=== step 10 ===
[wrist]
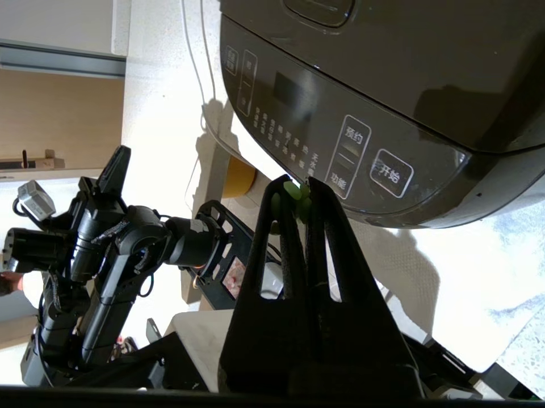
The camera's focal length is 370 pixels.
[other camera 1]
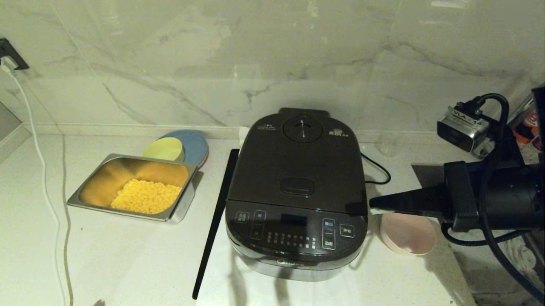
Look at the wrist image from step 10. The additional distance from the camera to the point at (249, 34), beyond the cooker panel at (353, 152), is 6 cm.
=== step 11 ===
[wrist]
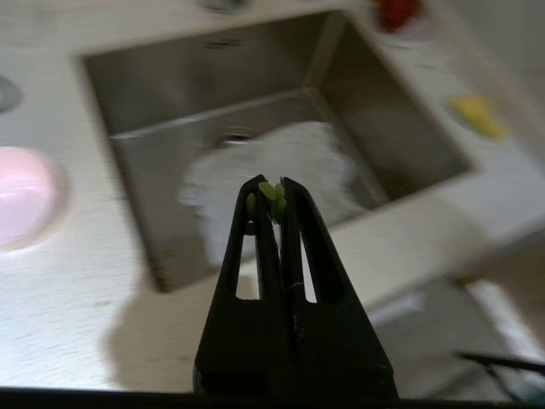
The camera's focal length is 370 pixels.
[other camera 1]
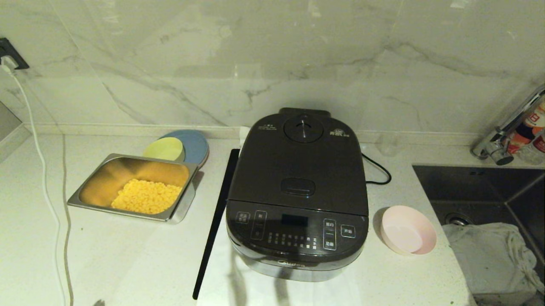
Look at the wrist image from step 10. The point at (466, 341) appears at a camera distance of 35 cm.
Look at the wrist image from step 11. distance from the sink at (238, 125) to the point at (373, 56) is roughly 30 cm
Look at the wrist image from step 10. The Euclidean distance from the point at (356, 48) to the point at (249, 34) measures 10 cm.
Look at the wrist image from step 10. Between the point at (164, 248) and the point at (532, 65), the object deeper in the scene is the point at (164, 248).
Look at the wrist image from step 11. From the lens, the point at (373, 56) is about 69 cm away.
